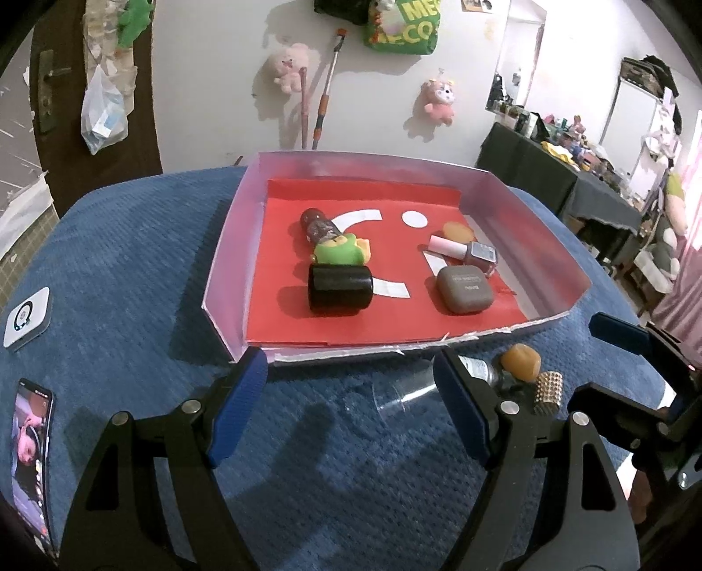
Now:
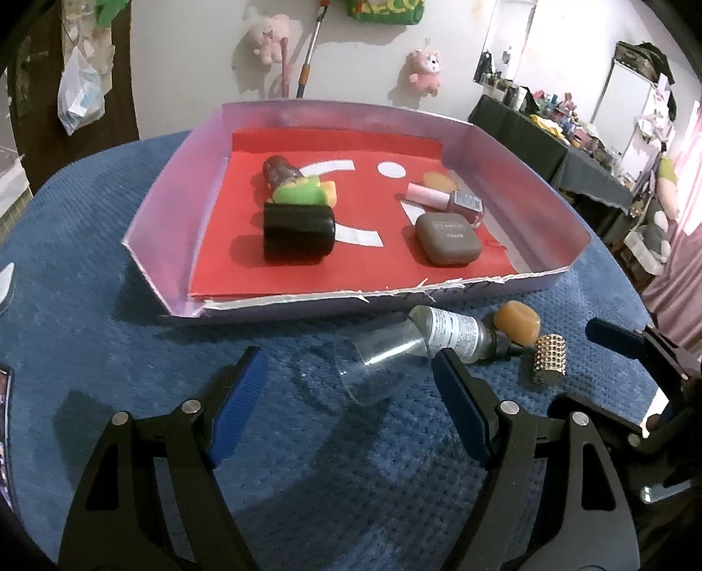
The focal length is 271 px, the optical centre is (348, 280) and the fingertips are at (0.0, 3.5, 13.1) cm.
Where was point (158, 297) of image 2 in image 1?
[226, 348]
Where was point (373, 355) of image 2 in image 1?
[404, 393]
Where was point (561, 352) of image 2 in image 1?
[558, 386]
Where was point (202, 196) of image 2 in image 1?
[247, 245]
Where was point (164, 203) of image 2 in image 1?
[225, 259]
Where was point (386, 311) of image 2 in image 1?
[414, 357]
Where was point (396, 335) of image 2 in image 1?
[422, 378]
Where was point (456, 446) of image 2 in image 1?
[467, 465]
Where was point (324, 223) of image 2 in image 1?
[363, 282]
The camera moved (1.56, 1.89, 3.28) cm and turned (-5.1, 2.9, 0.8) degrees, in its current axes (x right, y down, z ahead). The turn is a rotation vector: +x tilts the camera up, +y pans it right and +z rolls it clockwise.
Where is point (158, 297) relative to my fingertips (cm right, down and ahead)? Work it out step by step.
In image 1: (226, 348)
Lens distortion: too large to triangulate
Depth by eye ≈ 11.1 cm
Right of the camera ≈ -9.5 cm
Down from the camera ≈ 0.9 cm
From the fingertips = (right, down, depth) − fingertips = (-9.5, 0.9, 11.1) − (0.0, 3.5, 13.1) = (-9.5, -2.6, -2.0) cm
Would closing now pinch that exact spot? no
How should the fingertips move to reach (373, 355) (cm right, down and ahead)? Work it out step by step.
In image 1: (404, 393)
Lens distortion: too large to triangulate
Depth by eye ≈ 12.1 cm
Right of the camera = (x − centre x) × depth / focal length = (373 − 348) × 12.1 / 271 = 1.1 cm
Down from the camera = (y − centre y) × depth / focal length = (355 − 280) × 12.1 / 271 = 3.3 cm
From the fingertips = (right, down, depth) − fingertips = (1.1, 3.3, 12.1) − (0.0, 3.5, 13.1) = (1.1, -0.2, -1.0) cm
Would closing now pinch that exact spot? yes
